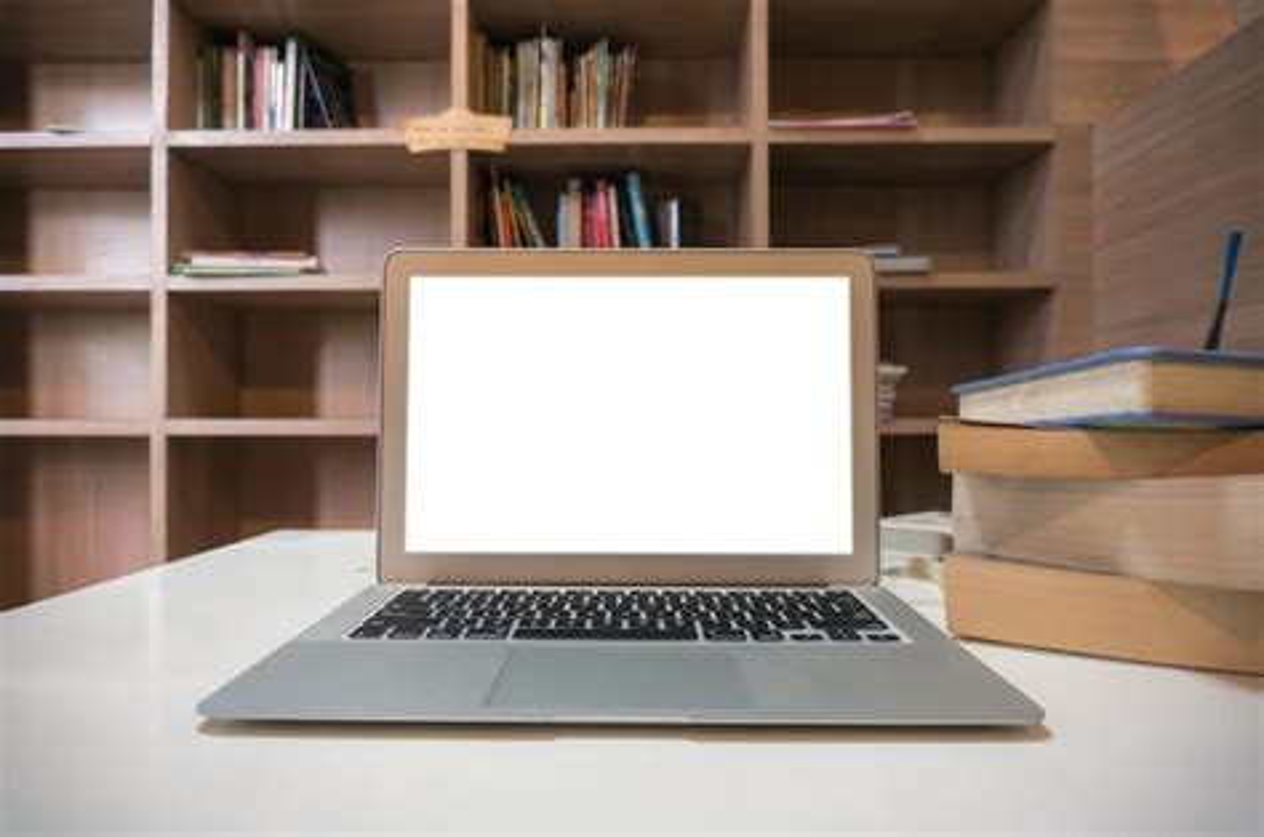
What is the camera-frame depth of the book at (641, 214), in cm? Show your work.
Edges: (632, 171), (646, 248)
Real size across the line of sight ≈ 19.1 cm
Size in pixels = √((646 − 632)² + (248 − 171)²) = 78 px
Focal length ≈ 780 px
Depth = focal length × real size ÷ size in pixels = 780 × 19.1 ÷ 78 = 191.0 cm
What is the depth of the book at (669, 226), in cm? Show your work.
Edges: (669, 198), (670, 248)
Real size across the line of sight ≈ 12.3 cm
Size in pixels = √((670 − 669)² + (248 − 198)²) = 50 px
Depth = focal length × real size ÷ size in pixels = 780 × 12.3 ÷ 50 = 191.9 cm
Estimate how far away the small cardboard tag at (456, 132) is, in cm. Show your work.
Edges: (401, 129), (512, 129)
Real size across the line of sight ≈ 24.6 cm
Size in pixels = 512 − 401 = 111 px
Depth = focal length × real size ÷ size in pixels = 780 × 24.6 ÷ 111 = 172.9 cm
